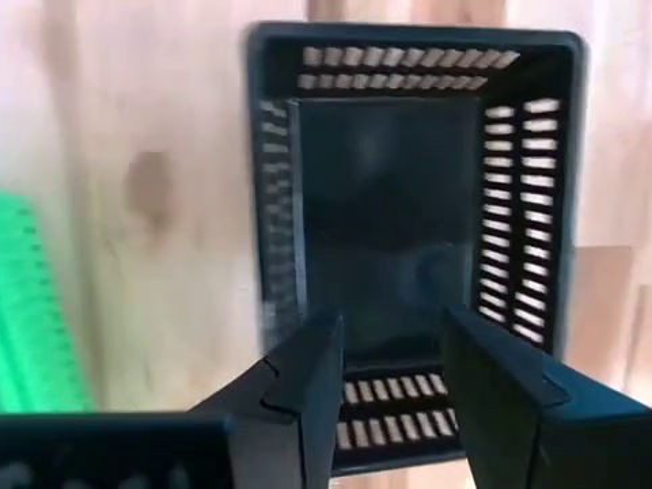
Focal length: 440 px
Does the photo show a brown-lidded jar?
no
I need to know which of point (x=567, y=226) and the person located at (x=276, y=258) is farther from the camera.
I can't spot any person.
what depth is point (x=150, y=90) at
Depth: 18.3 centimeters.
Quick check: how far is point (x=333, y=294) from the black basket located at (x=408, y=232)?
About 4.4 centimeters, straight-line.
